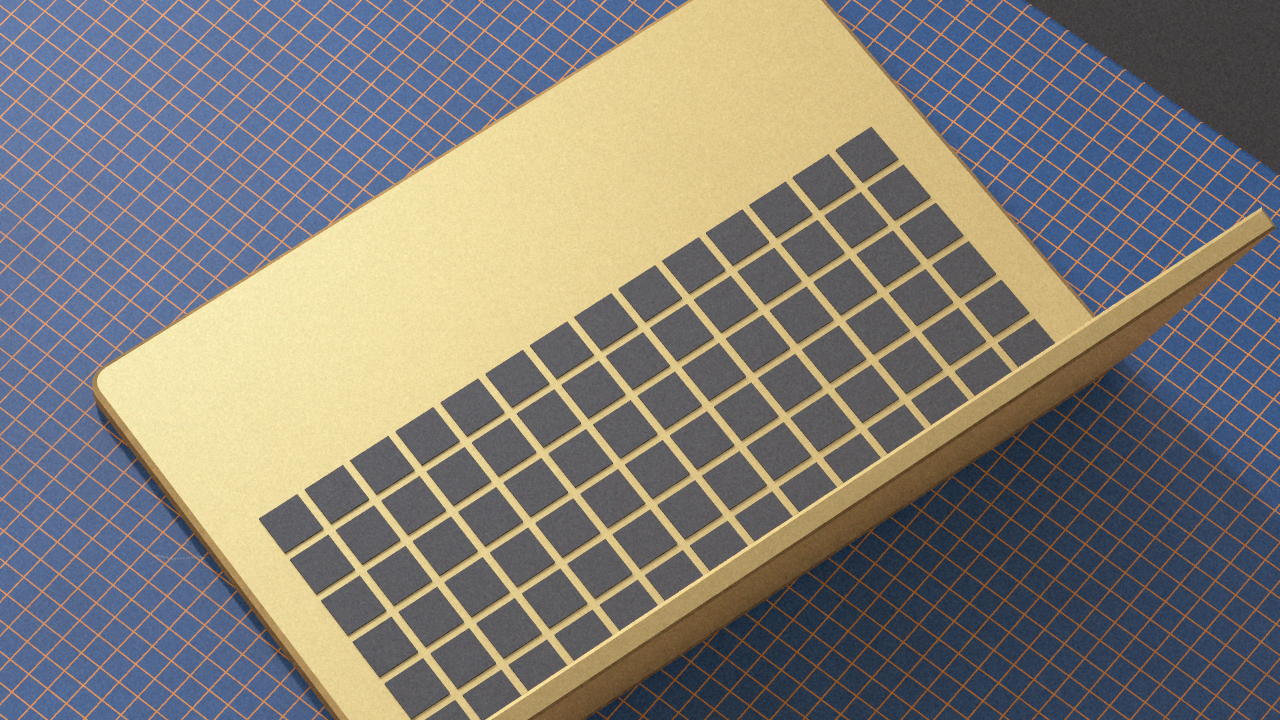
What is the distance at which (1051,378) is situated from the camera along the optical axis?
5.539 feet

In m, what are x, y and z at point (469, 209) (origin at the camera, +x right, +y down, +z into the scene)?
(-0.060, -0.053, 1.902)

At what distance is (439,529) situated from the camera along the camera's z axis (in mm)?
1844

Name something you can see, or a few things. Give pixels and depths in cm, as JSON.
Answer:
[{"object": "laptop", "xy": [613, 371], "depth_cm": 187.2}]

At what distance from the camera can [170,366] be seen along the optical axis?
1874 mm

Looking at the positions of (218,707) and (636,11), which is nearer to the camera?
(218,707)

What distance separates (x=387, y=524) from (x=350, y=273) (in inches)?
3.90

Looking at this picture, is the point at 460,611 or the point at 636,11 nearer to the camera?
the point at 460,611

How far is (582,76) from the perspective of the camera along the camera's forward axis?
192.6 cm

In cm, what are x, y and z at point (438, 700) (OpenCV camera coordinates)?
(-6.8, 11.5, 181.5)

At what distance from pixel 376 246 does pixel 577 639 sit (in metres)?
0.168

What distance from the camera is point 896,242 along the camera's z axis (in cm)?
189.4

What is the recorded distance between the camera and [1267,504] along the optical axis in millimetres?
1862

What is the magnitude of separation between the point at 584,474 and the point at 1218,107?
950mm

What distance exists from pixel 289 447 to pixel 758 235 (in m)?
0.183

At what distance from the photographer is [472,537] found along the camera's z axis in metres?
1.844

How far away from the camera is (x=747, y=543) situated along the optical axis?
72.53 inches
